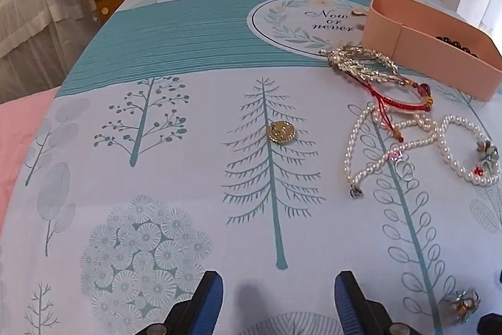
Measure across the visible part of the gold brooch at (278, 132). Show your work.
Physical span: about 2.0 cm
Edges: (267, 136), (294, 128)
Span in the image = sqrt((294 - 267)^2 + (136 - 128)^2) = 28 px
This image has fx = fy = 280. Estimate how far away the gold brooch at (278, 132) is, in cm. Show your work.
Distance = focal length * physical span / span in the image = 280 * 2.0 / 28 = 20.0 cm
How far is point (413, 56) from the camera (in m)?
0.236
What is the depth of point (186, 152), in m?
0.186
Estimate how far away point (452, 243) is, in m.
0.158
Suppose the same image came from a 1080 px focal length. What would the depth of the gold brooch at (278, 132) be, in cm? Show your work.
Distance = focal length * physical span / span in the image = 1080 * 2.0 / 28 = 77.1 cm
